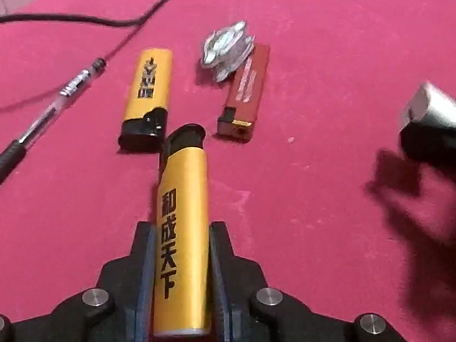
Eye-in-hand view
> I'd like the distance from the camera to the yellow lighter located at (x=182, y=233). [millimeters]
111 mm
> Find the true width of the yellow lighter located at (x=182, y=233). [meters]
0.019 m
